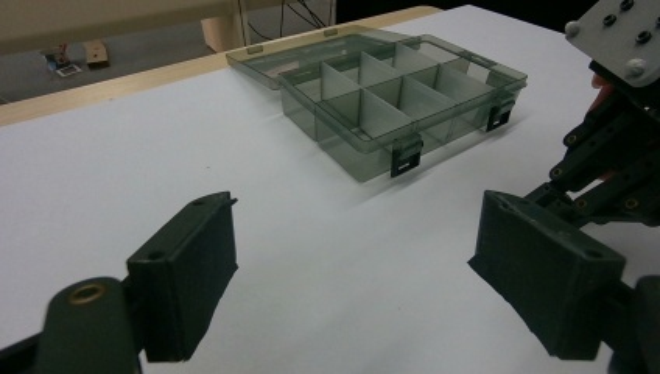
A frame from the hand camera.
1. Going by depth from the camera, is pixel (217, 41) the nearer one relative to pixel (266, 257)? Yes or no?
No.
2. Quick one: depth of pixel (237, 217) (inches)? No need to be exact.
It's roughly 9 inches from the lens.
3. Which one's further back, pixel (291, 27) or pixel (431, 44)?
Pixel (291, 27) is more distant.
